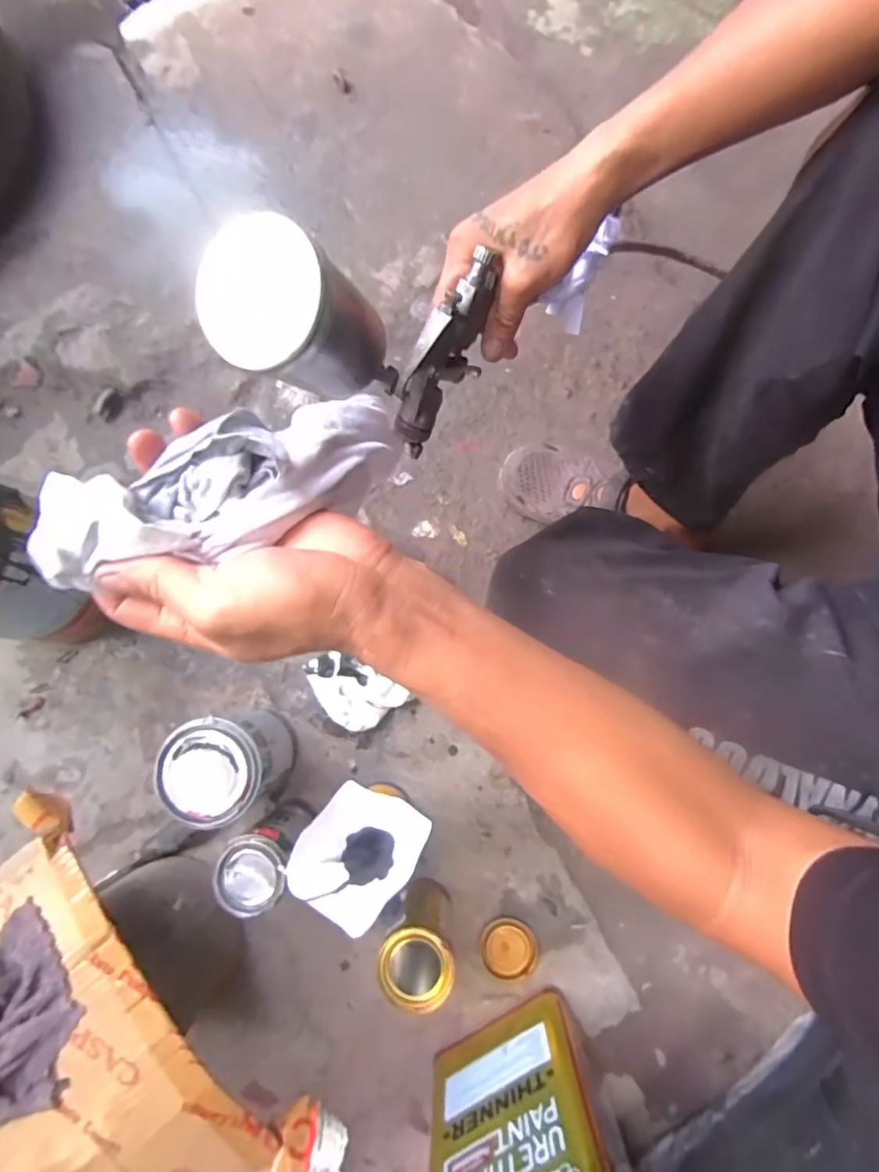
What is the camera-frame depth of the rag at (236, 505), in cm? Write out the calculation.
Edge pixels: (28, 554), (393, 430)
Real size across the line of sight ≈ 18.8 cm
Size in pixels = √((393 - 28)² + (554 - 430)²) = 385 px
Focal length ≈ 530 px
Depth = focal length · real size / size in pixels = 530 · 18.8 / 385 = 25.9 cm
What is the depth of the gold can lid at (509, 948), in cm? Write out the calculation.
Edge pixels: (508, 916), (508, 981)
Real size across the line of sight ≈ 7.4 cm
Size in pixels = 981 - 916 = 65 px
Depth = focal length · real size / size in pixels = 530 · 7.4 / 65 = 60.3 cm
